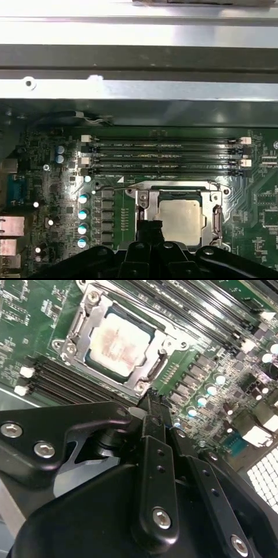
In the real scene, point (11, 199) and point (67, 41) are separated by 17.8cm, point to point.
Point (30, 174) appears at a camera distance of 22.1cm.
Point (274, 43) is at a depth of 26.2cm.
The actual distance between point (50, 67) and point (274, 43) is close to 27.3cm.
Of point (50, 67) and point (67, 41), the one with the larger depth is point (67, 41).
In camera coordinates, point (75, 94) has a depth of 7.8cm.
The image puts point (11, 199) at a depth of 20.9cm.
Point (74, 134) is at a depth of 22.5cm.
